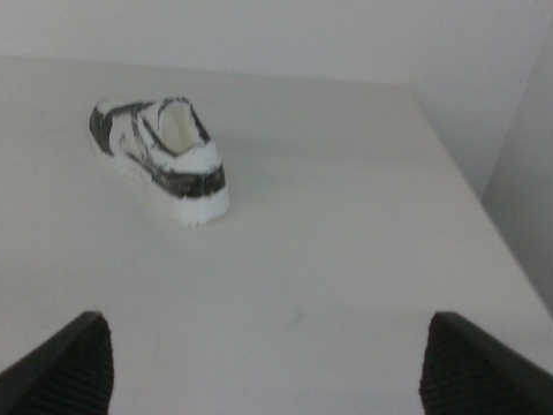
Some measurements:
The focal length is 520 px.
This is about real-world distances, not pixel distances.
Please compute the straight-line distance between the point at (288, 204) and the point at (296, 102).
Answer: Around 19.8 cm
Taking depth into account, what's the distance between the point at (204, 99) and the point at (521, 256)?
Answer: Around 42.7 cm
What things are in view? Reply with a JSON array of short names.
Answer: ["shoe", "pale flat surface", "pale walls", "gripper fingers"]
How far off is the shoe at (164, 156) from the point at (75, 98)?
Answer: Around 22.4 cm
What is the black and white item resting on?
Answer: A plain, pale flat surface.
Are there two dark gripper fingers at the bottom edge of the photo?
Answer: Yes, there are two.
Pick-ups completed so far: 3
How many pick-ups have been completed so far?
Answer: So far, 3 pick-ups have been completed.
